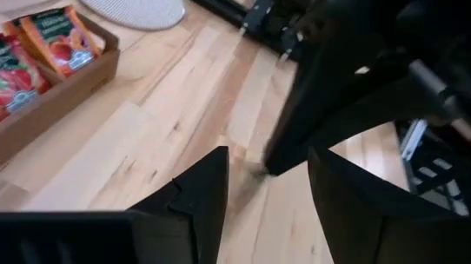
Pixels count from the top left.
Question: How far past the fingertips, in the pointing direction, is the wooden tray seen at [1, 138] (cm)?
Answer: 11.7 centimeters from the fingertips.

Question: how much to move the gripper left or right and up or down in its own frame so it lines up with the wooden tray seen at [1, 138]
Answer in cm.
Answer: It's 21.8 centimeters left and 4.7 centimeters down.

